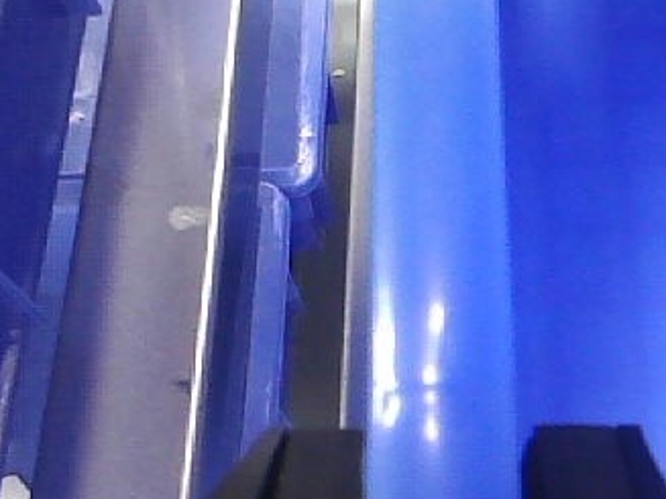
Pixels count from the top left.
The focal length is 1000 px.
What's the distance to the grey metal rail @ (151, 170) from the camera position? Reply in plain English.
Roughly 27.6 cm from the viewpoint.
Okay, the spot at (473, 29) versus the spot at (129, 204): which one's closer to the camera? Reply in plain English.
The spot at (473, 29) is the nearer one.
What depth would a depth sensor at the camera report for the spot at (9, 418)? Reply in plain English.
Roughly 26.4 cm from the viewpoint.
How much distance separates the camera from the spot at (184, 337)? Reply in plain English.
Around 25.8 cm.
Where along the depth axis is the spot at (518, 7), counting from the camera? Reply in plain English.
30.2 cm or so.
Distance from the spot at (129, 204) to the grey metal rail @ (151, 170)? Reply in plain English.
approx 1.1 cm
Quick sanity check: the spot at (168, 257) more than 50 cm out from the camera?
no
